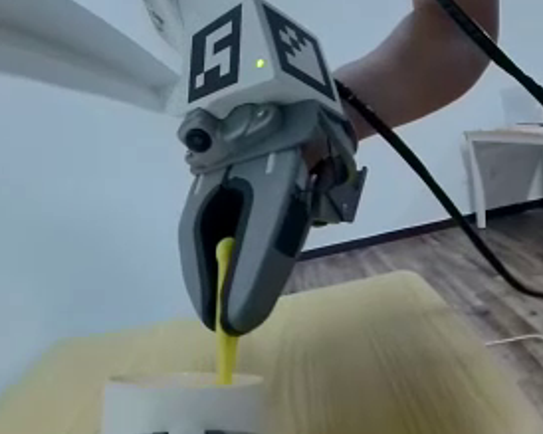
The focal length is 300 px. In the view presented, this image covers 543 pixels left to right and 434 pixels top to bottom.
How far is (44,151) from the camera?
57.9 centimetres

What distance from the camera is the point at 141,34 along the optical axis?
108.7 cm

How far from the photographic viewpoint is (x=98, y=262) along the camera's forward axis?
0.679 meters

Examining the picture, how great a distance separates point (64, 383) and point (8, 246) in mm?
293

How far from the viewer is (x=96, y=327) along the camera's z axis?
0.593 meters

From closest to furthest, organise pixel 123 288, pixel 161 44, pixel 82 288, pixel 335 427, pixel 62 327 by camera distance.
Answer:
pixel 335 427, pixel 62 327, pixel 82 288, pixel 123 288, pixel 161 44

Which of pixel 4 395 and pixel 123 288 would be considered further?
pixel 123 288

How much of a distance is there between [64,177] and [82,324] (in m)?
0.374

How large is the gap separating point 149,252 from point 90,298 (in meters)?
0.402

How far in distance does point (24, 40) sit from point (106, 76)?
44.4cm

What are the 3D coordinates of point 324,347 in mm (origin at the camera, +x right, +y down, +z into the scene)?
(57, 127, 290)

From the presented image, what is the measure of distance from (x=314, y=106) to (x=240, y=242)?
86 mm

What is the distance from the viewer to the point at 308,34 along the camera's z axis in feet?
0.639

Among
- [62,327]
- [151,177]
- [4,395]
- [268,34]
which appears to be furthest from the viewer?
[151,177]

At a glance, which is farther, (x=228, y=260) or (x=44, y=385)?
(x=44, y=385)

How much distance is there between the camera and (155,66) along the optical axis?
1.290 metres

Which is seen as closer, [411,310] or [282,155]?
[282,155]

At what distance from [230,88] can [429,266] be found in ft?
6.733

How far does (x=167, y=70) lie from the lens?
140.6cm

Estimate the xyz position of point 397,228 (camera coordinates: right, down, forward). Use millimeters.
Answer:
(1003, 73, 2471)

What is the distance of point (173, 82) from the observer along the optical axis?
5.291 ft

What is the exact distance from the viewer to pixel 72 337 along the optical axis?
1.499 feet

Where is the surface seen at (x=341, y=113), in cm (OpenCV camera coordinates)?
(4.4, -6.3, 19.3)
